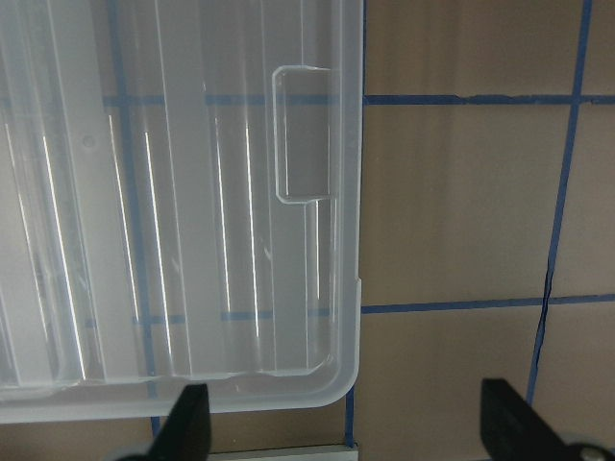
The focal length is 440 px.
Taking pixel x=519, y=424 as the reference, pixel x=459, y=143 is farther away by 366 mm.
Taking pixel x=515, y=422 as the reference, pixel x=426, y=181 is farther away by 372 mm.
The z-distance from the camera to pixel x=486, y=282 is 536 mm.
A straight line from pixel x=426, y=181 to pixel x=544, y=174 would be 138 mm long.
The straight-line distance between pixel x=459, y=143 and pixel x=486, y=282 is 174 mm.
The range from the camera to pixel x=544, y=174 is 505 mm.
